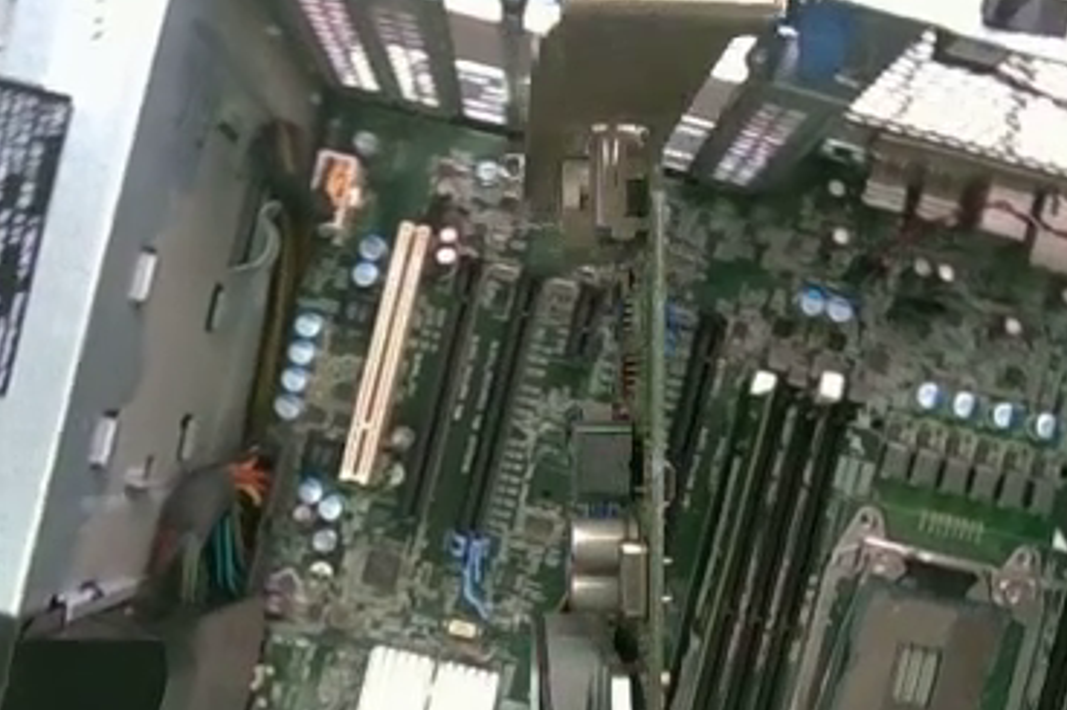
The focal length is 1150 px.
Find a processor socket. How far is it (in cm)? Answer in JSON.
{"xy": [920, 650], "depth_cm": 38.0}
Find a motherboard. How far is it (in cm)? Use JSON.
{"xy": [952, 485], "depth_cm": 38.0}
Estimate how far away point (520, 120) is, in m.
0.37
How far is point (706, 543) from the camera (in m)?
0.38
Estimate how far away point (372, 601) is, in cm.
37.9
